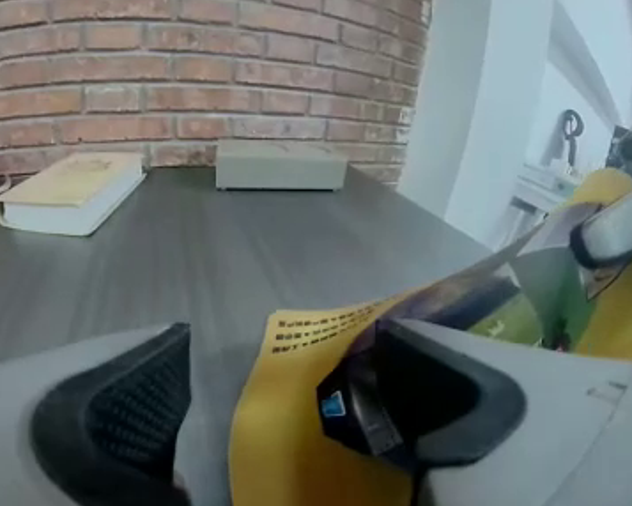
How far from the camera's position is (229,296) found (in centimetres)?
25.0

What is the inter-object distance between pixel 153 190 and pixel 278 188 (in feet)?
0.734

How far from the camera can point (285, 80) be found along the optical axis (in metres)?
0.495

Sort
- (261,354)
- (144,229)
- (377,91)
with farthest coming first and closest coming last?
(377,91) → (144,229) → (261,354)

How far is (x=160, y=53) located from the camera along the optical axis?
1.152 feet

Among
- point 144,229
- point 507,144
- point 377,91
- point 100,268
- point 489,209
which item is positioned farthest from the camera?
point 489,209

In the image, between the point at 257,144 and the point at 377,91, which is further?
the point at 377,91

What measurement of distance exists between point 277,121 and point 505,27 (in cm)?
65.3

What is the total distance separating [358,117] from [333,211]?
0.352 m

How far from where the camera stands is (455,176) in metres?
0.664

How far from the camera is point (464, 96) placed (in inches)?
22.43

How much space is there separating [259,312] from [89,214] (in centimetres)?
24.7

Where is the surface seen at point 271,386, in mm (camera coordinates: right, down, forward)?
(-29, 97, 187)

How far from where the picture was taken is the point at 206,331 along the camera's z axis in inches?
8.38

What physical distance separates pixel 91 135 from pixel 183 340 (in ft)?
1.785

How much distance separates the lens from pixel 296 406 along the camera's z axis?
0.584 feet

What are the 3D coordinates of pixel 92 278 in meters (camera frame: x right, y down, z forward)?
(-0.222, 0.037, 0.220)

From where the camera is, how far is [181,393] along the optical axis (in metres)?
0.083

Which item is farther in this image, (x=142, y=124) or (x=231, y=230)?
(x=142, y=124)

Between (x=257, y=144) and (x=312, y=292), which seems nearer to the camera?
(x=312, y=292)

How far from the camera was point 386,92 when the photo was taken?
630 millimetres

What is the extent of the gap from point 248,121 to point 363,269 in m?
0.408

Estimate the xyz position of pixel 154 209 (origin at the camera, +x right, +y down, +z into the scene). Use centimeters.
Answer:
(-23.7, -5.7, 34.8)
